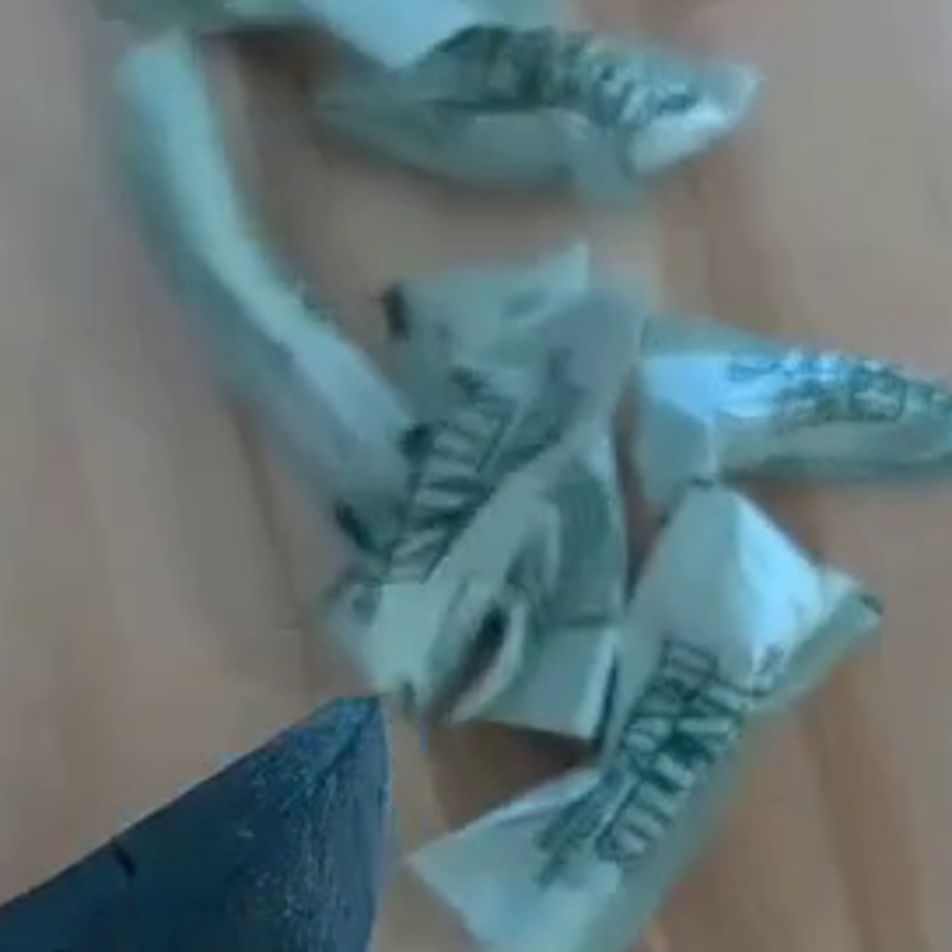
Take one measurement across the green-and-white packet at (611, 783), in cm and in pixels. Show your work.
Actual size: about 5.9 cm
Edges: (486, 951), (793, 543)
Apparent size = sqrt((793 - 486)^2 + (951 - 543)^2) = 511 px
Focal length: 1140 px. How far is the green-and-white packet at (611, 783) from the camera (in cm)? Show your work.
Distance from the camera = focal length * actual size / apparent size = 1140 * 5.9 / 511 = 13.2 cm
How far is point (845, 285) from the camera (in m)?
0.14
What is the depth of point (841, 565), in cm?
14.1
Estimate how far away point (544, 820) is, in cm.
13.3
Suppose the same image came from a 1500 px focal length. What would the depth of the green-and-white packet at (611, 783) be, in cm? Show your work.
Distance from the camera = focal length * actual size / apparent size = 1500 * 5.9 / 511 = 17.3 cm
